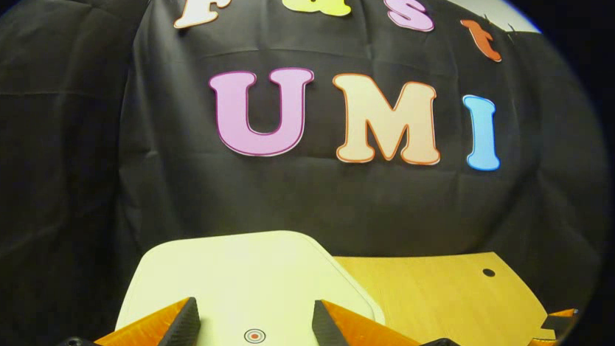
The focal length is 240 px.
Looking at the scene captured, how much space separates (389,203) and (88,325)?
1.04 m

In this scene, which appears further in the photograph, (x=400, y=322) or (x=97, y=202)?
(x=97, y=202)

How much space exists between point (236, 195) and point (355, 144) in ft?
1.32

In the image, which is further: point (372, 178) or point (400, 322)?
point (372, 178)

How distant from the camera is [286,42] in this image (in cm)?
61.9

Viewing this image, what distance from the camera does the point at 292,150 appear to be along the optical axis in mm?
668

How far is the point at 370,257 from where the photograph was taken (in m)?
0.73

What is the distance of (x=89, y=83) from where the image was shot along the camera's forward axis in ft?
1.30

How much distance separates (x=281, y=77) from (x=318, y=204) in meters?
0.44

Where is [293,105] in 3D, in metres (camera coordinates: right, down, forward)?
(-0.032, -0.218, 0.644)

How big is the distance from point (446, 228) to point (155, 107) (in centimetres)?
111.0

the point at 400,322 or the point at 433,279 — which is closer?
the point at 400,322

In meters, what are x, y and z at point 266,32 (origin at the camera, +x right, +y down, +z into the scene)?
(-0.097, -0.513, 0.612)

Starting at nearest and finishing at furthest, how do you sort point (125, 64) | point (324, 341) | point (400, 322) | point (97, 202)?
point (324, 341) → point (400, 322) → point (97, 202) → point (125, 64)

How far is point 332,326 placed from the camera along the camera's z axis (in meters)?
0.10

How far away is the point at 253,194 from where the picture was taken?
69.2 centimetres

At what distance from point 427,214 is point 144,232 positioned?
3.373 ft

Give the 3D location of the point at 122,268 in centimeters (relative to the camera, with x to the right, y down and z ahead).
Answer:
(-66.1, 38.3, 57.8)

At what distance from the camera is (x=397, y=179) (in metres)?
0.68

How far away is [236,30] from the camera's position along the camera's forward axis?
1.994 ft

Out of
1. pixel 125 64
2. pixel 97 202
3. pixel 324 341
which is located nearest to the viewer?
pixel 324 341

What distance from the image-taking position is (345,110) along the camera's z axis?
65.1cm

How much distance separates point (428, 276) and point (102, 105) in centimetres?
116.8
